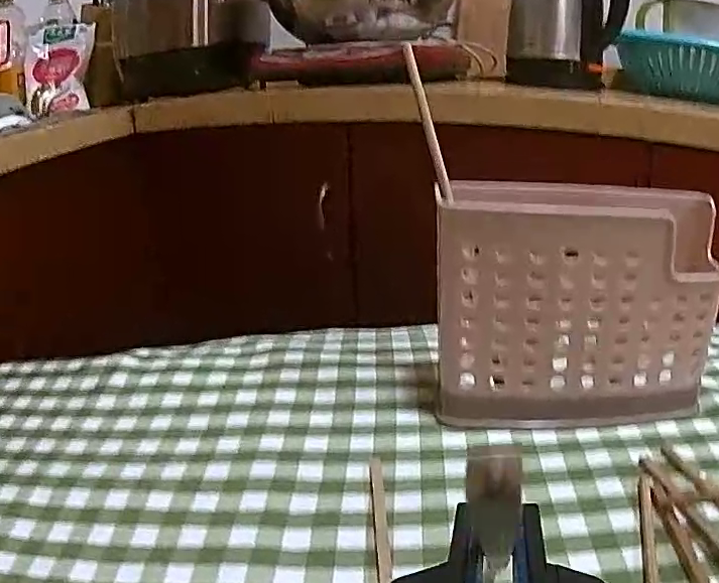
Estimate how far from the lens the spot at (13, 471) is. (Unit: mm) -> 365 mm.
Q: distance between the spot at (376, 130) and the spot at (201, 177)? (Unit: mm) -> 278 mm.
The spot at (181, 449) to the spot at (13, 471), how far? (Unit: mm) -> 126 mm.
How far would I have to move to get from the spot at (661, 71) to the spot at (483, 258) in a straight line? (Unit: mm) -> 742 mm.
